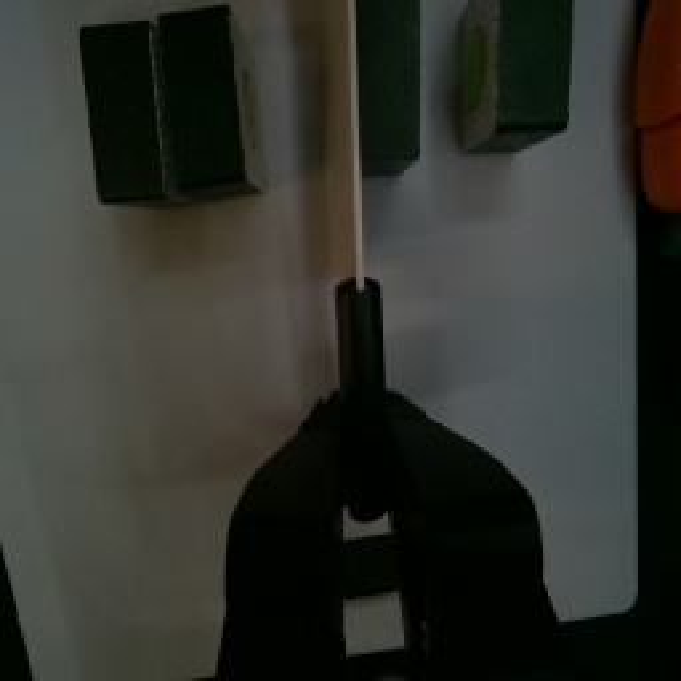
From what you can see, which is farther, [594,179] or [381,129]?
[594,179]

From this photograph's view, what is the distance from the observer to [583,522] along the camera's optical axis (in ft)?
0.558

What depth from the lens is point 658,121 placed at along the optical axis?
0.436 feet

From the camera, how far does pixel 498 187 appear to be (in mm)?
155

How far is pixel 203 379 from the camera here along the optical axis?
161 mm

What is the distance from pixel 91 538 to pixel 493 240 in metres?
0.182

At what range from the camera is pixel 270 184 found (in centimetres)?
15.4

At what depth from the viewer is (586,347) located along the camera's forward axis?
0.162 m

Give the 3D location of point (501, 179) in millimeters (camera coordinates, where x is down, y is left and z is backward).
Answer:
(-44, -59, -154)

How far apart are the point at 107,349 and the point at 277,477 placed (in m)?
0.110

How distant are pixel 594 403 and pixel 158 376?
17.1cm

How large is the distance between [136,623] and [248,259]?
123 millimetres

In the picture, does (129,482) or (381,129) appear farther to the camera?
(129,482)

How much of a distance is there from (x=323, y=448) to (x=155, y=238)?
0.101 meters

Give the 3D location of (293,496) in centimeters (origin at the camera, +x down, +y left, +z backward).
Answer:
(2.2, 0.9, -7.8)

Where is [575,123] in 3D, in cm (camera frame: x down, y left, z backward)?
(-5.9, -8.6, -15.2)

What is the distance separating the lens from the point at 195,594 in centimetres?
17.0

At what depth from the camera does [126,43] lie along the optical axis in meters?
0.115

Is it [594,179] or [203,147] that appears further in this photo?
[594,179]

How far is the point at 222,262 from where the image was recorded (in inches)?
6.17

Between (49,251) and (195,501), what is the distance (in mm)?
90
